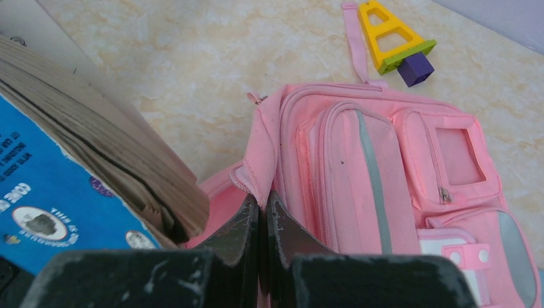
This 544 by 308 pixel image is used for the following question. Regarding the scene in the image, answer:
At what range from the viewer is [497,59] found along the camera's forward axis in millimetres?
475

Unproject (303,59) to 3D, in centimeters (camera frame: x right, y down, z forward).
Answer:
(5.4, -16.6, 47.7)

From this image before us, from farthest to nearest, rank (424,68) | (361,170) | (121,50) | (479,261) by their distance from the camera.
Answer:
1. (121,50)
2. (424,68)
3. (479,261)
4. (361,170)

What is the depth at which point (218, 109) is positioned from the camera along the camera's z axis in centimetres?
45.2

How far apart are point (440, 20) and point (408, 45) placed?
0.101 metres

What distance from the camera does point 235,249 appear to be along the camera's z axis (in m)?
0.073

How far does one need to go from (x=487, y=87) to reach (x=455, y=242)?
0.327m

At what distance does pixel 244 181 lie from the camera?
0.130 meters

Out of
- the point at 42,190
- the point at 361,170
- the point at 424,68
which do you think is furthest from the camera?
the point at 424,68

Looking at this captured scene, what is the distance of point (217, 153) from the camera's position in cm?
43.2

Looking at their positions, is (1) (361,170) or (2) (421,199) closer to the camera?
(1) (361,170)

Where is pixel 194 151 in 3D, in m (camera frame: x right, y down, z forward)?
(-0.121, -0.008, 0.433)

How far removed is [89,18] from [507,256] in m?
0.715

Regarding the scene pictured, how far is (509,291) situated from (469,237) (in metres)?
0.062

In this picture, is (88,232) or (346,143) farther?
(346,143)

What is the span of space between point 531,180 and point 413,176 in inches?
10.92

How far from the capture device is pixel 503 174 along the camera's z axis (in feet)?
1.381

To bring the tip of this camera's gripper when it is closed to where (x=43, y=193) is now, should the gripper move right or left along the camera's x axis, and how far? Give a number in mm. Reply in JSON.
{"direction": "left", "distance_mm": 117}

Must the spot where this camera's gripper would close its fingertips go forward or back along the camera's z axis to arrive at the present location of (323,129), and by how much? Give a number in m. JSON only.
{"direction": "forward", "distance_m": 0.072}

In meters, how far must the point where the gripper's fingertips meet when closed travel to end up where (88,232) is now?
0.110

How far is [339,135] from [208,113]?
0.904 feet

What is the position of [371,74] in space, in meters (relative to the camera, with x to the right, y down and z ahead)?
(0.169, -0.139, 0.468)

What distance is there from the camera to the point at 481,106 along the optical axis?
452mm

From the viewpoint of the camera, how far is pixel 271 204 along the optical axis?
4.63 inches

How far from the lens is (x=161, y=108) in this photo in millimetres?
453

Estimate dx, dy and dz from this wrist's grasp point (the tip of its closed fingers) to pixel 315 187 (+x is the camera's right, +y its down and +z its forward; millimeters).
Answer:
(37, 3, 64)

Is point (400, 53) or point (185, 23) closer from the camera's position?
point (400, 53)
